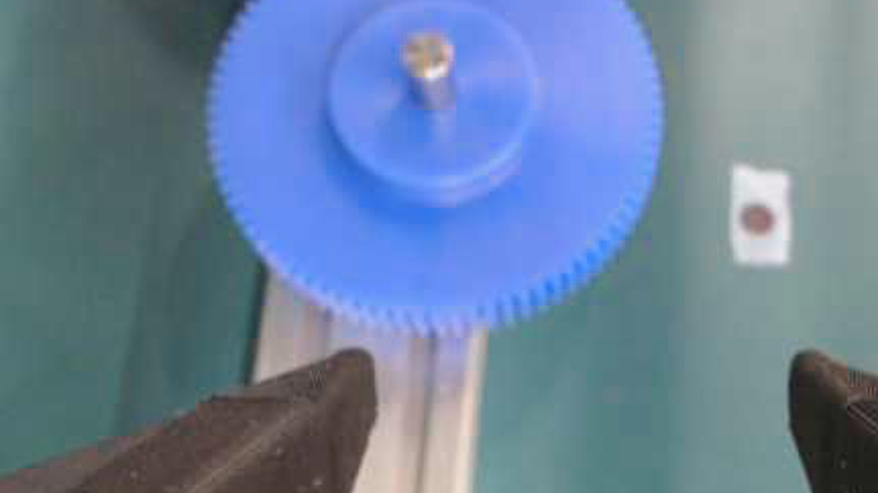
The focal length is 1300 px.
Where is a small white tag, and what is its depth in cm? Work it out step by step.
Position in the image: (758, 214)
Edge pixels: (730, 214), (791, 214)
Size in pixels = 791 - 730 = 61 px
Real size ≈ 2.0 cm
Distance from the camera = focal length * real size / size in pixels = 1300 * 2.0 / 61 = 42.6 cm
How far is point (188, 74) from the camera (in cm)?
43.6
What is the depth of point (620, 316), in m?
0.416
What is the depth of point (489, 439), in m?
0.400
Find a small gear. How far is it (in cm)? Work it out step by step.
Position in the image: (436, 94)
Edge pixels: (210, 127), (661, 127)
Size in pixels = 661 - 210 = 451 px
Real size ≈ 12.8 cm
Distance from the camera = focal length * real size / size in pixels = 1300 * 12.8 / 451 = 36.9 cm
